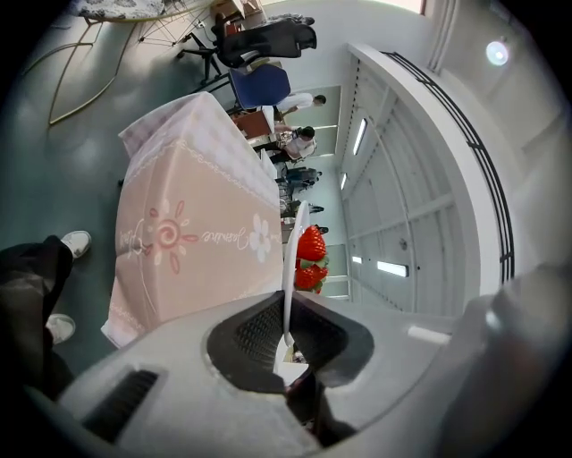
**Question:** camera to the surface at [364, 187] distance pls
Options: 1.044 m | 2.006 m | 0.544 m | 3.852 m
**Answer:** 3.852 m

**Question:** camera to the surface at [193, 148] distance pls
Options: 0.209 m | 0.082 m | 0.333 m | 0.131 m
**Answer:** 0.209 m

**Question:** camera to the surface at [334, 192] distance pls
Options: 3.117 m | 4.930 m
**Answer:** 4.930 m

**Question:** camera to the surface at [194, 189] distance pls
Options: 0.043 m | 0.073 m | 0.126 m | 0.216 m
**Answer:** 0.216 m

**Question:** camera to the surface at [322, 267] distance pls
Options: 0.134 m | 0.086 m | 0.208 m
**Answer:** 0.134 m

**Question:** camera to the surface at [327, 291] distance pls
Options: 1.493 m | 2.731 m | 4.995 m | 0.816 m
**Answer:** 4.995 m

